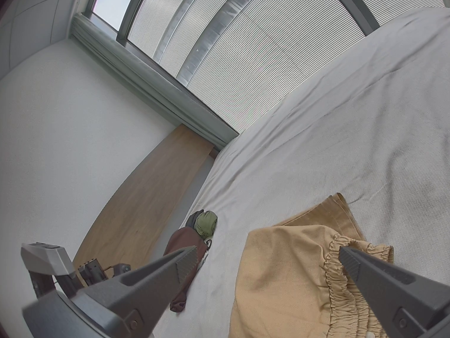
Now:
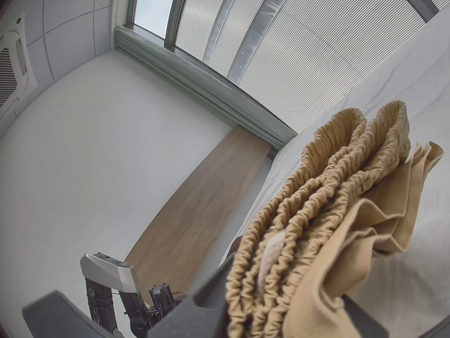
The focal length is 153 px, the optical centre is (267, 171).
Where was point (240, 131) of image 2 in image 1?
[183, 130]
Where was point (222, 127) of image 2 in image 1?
[165, 125]
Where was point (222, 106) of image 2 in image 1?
[166, 104]
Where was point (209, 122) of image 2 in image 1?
[153, 120]
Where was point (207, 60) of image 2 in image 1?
[160, 54]
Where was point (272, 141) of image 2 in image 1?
[214, 141]
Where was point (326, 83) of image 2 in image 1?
[266, 87]
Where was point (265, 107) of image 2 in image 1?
[208, 107]
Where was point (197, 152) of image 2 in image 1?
[138, 150]
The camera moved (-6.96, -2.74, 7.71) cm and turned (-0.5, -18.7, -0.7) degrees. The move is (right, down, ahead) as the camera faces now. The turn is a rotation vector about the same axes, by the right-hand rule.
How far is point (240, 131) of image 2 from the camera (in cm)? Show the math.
Match in image 1: (183, 130)
Lens distortion: too large to triangulate
Depth by eye ~ 138.6 cm
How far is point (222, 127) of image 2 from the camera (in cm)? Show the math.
Match in image 1: (165, 125)
Lens distortion: too large to triangulate
Depth by eye ~ 139.4 cm
